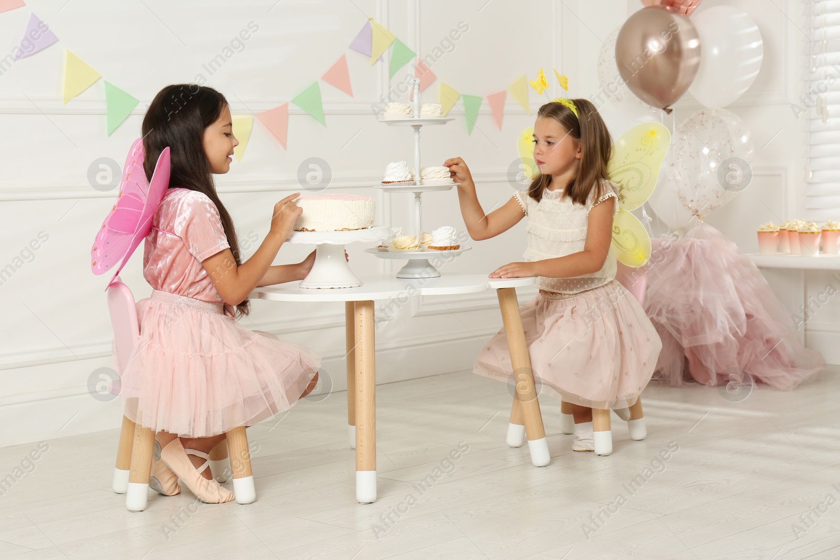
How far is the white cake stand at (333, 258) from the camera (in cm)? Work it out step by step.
Opposite edges: (287, 240), (392, 234)
Real size ≈ 28.5 cm
Apparent size = √((392 - 287)² + (240 - 234)²) = 105 px
Focal length ≈ 880 px
Distance from the camera = focal length × real size / apparent size = 880 × 28.5 / 105 = 238.9 cm
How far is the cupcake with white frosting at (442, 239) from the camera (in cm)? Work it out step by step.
Opposite edges: (427, 246), (460, 246)
Real size ≈ 9.4 cm
Apparent size = 460 - 427 = 33 px
Distance from the camera = focal length × real size / apparent size = 880 × 9.4 / 33 = 250.7 cm
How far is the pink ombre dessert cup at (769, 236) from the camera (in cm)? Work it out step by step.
Opposite edges: (769, 221), (769, 254)
Real size ≈ 15.2 cm
Apparent size = 254 - 221 = 33 px
Distance from the camera = focal length × real size / apparent size = 880 × 15.2 / 33 = 405.3 cm
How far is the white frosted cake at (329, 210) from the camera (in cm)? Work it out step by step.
Opposite edges: (297, 205), (375, 205)
Real size ≈ 20.7 cm
Apparent size = 375 - 297 = 78 px
Distance from the camera = focal length × real size / apparent size = 880 × 20.7 / 78 = 233.5 cm
